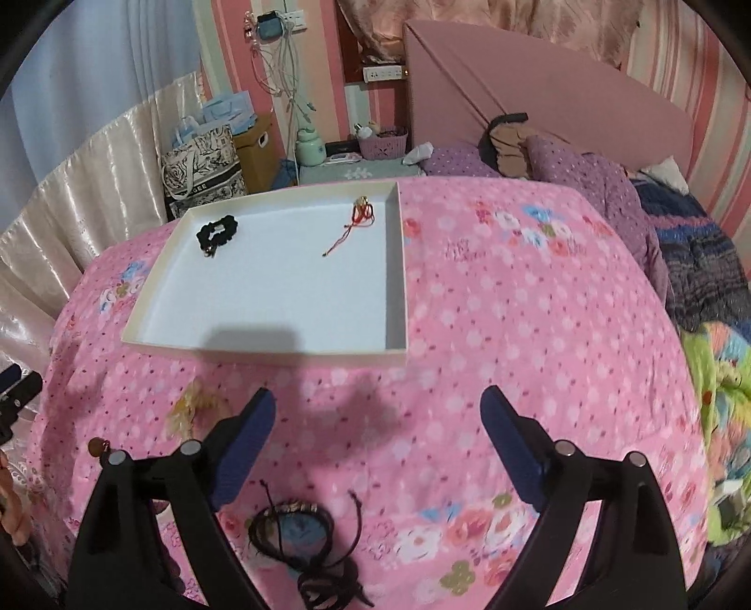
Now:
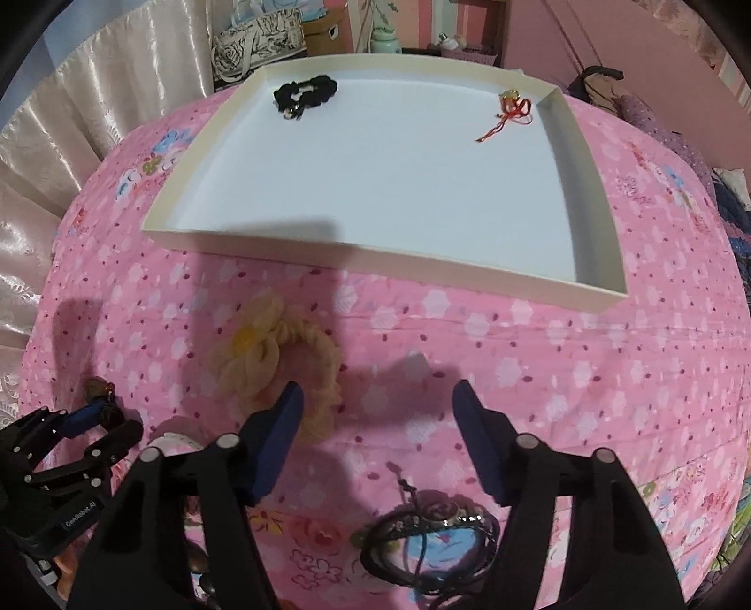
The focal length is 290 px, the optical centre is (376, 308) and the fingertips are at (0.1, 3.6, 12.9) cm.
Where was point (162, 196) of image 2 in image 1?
[132, 317]
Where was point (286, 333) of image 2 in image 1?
[201, 402]
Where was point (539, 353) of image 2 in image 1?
[352, 401]
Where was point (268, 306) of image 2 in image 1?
[193, 387]
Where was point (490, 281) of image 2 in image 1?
[316, 360]
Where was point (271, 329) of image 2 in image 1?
[192, 400]
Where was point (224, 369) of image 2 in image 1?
[173, 424]
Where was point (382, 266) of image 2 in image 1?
[248, 359]
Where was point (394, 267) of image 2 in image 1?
[254, 359]
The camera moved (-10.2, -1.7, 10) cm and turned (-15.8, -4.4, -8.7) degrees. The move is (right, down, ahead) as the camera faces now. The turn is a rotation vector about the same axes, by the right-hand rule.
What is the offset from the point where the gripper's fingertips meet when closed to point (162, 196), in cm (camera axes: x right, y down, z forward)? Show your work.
Same point in image 1: (132, 317)
Lens distortion: too large to triangulate
Depth by eye ≈ 17.0 cm
Right of the camera ≈ -16.9 cm
Down from the camera ≈ -8.8 cm
From the fingertips = (right, down, depth) − fingertips = (-16.9, -8.8, 17.0) − (0.1, 3.6, 12.9) = (-17.0, -12.4, 4.1) cm
Between the fingers? no
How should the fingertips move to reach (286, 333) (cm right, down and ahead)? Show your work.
Same point in image 1: (201, 402)
Lens distortion: too large to triangulate
Depth by eye ≈ 14.8 cm
Right of the camera ≈ -4.8 cm
Down from the camera ≈ 1.3 cm
From the fingertips = (right, down, depth) − fingertips = (-4.8, 1.3, 14.8) − (0.1, 3.6, 12.9) = (-4.9, -2.3, 1.9) cm
Between the fingers? no
